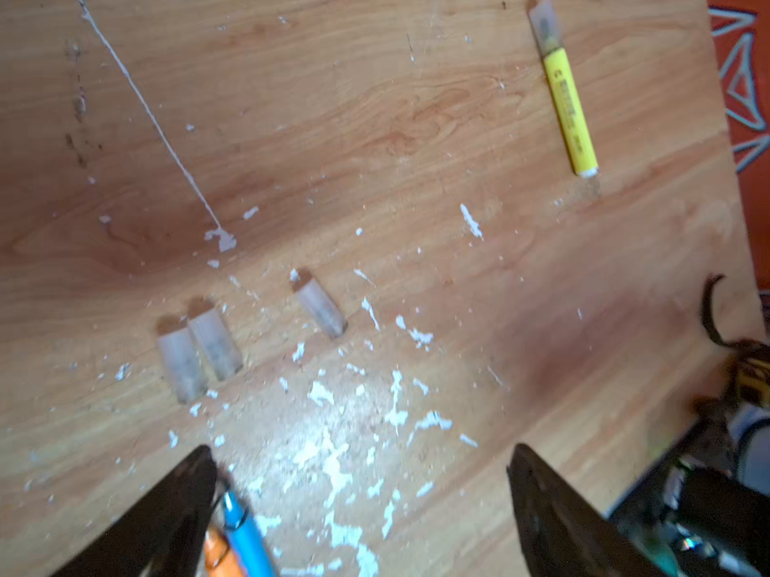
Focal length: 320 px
Q1. Someone told to hand over the right one of the slim yellow marker pen at (545, 25) and the blue pen at (240, 525), as seen in this photo, gives the slim yellow marker pen at (545, 25). Was that wrong?
A1. no

Q2. If the arm must stay on the far side of the slim yellow marker pen at (545, 25) from the blue pen at (240, 525), which side of the slim yellow marker pen at (545, 25) should it be on, right or left?
A2. right

Q3. Suppose the picture is drawn on a screen starting at its top row. Which shows up first, the blue pen at (240, 525) or the slim yellow marker pen at (545, 25)?
A3. the slim yellow marker pen

